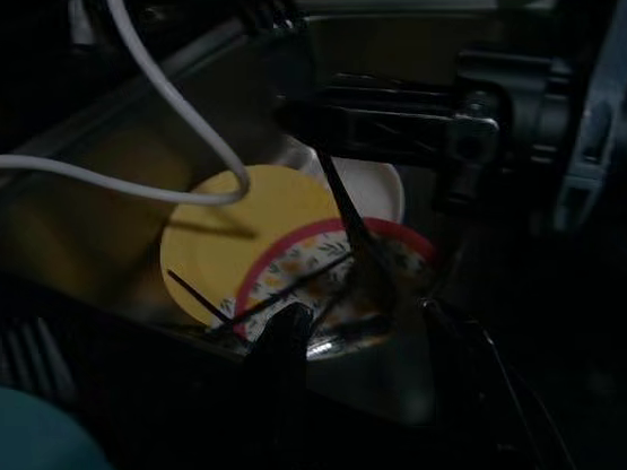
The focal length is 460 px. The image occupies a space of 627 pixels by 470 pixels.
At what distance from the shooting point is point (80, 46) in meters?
0.448

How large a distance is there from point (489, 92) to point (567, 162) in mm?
30

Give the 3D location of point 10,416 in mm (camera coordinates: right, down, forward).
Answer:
(-106, 64, 164)

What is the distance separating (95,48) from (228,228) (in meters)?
0.225

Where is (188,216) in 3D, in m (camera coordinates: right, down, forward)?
(-0.139, -0.020, 0.513)

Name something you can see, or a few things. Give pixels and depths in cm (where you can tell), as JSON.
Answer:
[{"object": "yellow plate", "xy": [226, 228], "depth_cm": 51.4}, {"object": "red-rimmed flowered plate", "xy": [287, 262], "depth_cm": 46.5}, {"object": "metal spoon", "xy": [350, 240]}]

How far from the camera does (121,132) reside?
0.448 meters

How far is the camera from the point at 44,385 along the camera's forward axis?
18.1 cm

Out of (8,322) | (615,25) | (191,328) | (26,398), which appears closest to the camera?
(615,25)

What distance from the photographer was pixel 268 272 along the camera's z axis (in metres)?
0.458

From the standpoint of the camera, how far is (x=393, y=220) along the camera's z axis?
480 millimetres

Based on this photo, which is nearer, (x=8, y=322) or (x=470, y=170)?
(x=470, y=170)

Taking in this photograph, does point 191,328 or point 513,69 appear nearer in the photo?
point 513,69

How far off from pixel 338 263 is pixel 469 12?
332mm

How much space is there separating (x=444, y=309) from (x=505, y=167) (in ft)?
0.181

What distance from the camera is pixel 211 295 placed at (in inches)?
18.00

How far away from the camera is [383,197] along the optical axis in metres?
0.513

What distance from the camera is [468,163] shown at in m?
0.136
